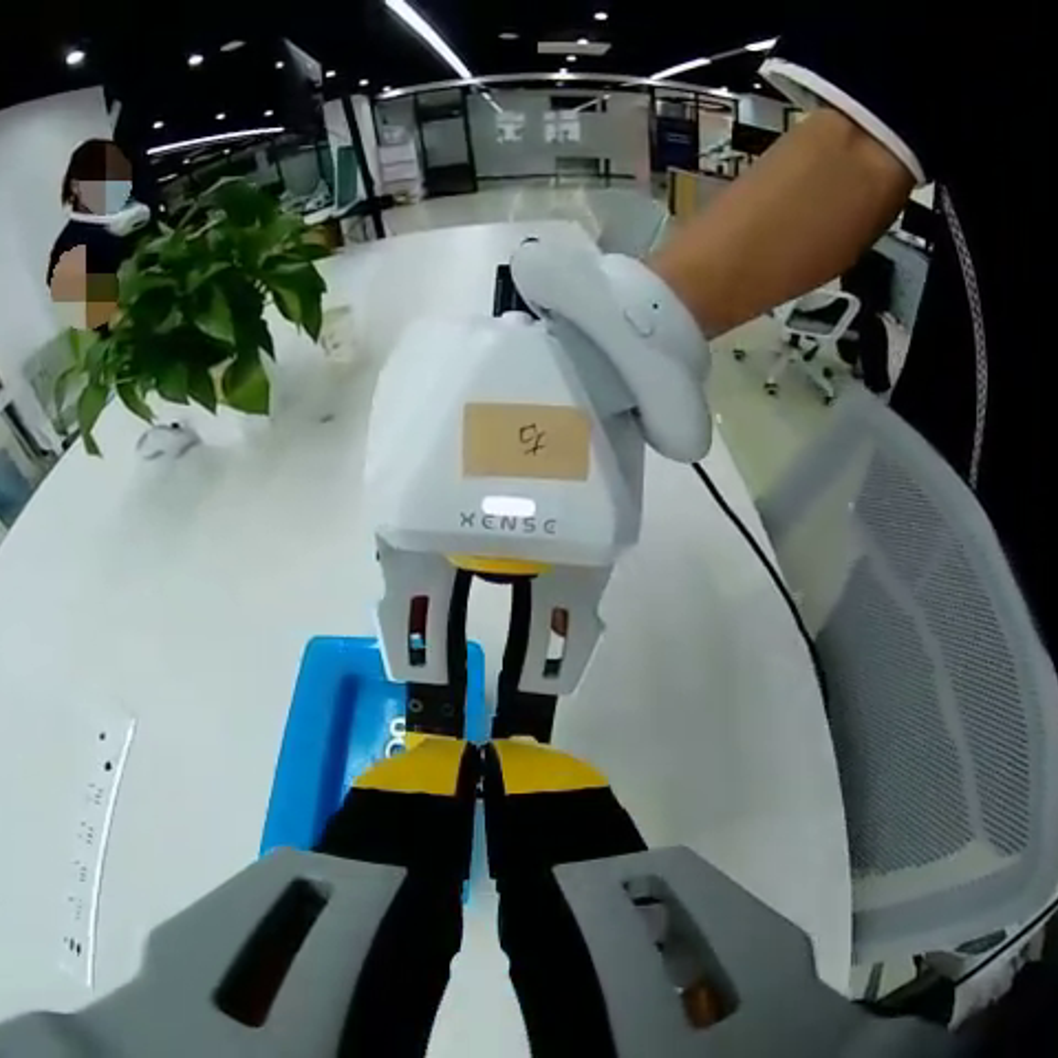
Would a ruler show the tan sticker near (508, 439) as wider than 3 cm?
No

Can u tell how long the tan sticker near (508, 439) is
About 2.5 cm

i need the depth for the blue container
About 31.3 cm

